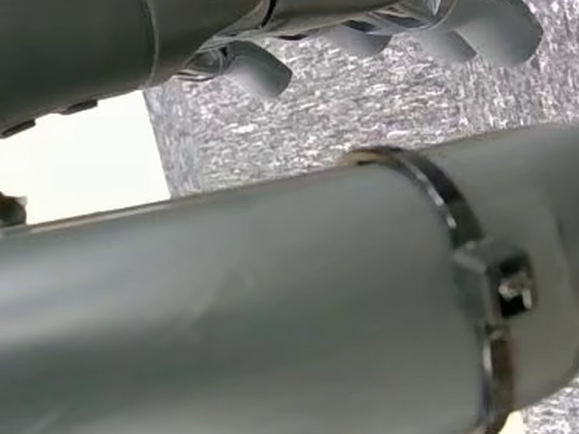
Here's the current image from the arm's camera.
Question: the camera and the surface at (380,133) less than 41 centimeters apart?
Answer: No.

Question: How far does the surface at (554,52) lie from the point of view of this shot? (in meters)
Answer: I'd estimate 0.589 meters.

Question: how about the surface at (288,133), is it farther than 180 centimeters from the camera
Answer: No.

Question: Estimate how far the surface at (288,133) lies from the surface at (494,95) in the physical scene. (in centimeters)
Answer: Estimated: 30.2 centimeters.

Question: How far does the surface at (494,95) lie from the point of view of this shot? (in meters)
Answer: About 0.644 meters from the camera.

